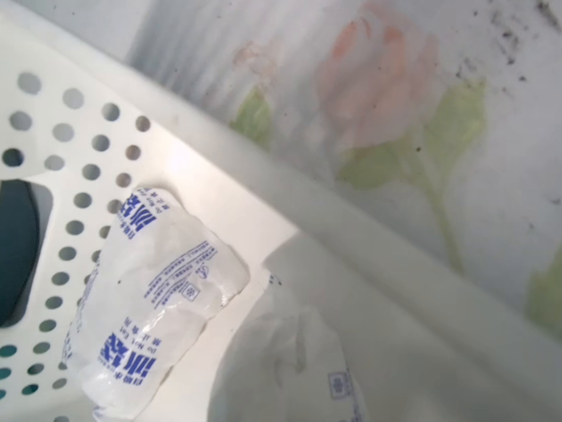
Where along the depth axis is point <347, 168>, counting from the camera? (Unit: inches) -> 5.3 in
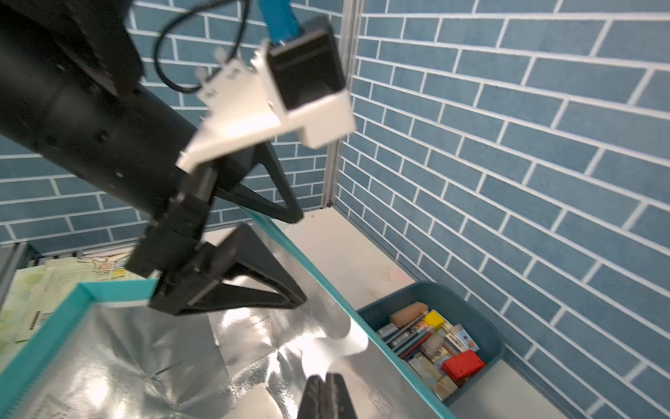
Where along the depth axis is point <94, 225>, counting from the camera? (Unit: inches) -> 23.4 in
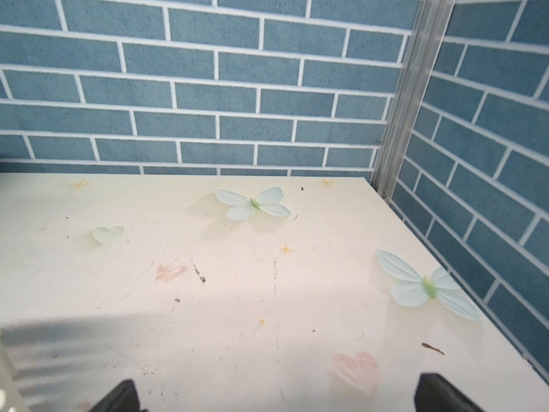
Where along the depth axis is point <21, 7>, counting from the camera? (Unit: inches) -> 14.8 in
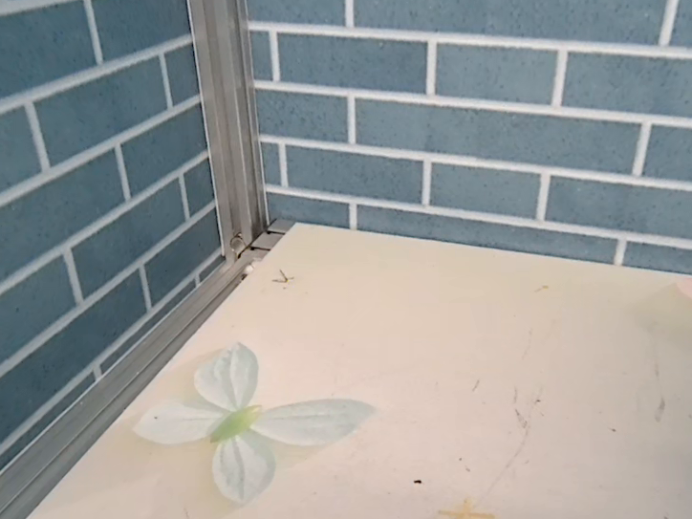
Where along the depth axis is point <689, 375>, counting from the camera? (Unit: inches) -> 13.5 in
